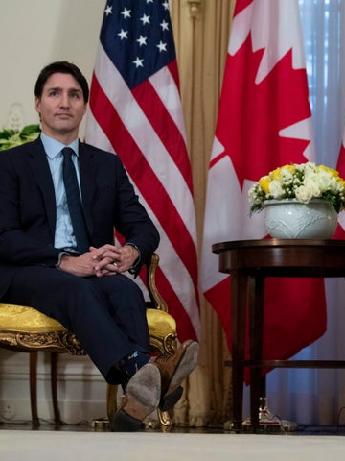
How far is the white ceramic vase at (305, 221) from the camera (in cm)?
427.0
